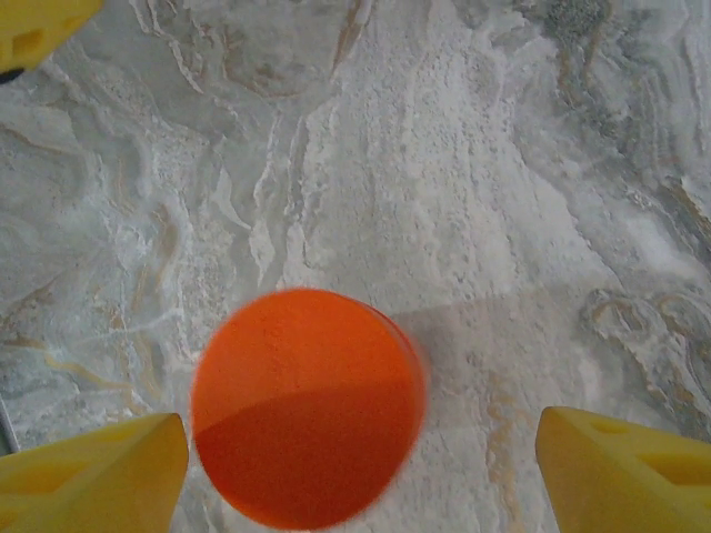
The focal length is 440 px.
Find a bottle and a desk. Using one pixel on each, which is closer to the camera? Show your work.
Bottle: pixel (307, 405), depth ≈ 10.2 cm
Desk: pixel (500, 167), depth ≈ 20.6 cm
Compare the depths: 10.2 < 20.6
Closer to the camera: bottle
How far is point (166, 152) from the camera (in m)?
0.235
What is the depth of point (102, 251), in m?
0.229
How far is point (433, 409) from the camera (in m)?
0.190
